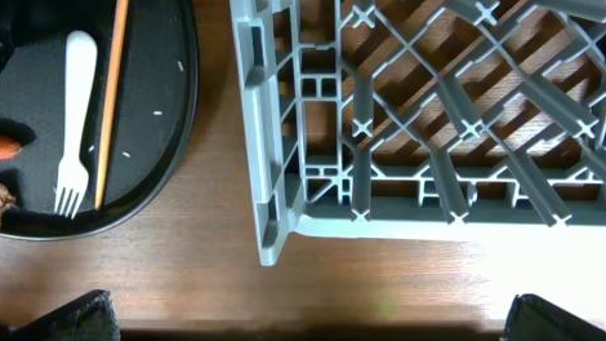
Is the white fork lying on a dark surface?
Yes, the white fork is lying on a dark surface.
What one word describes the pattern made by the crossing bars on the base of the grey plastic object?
Lattice
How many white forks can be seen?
There is one white fork.
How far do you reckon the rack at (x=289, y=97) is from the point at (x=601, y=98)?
0.203 metres
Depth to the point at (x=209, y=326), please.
0.434 metres
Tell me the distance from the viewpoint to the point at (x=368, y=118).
0.215 metres
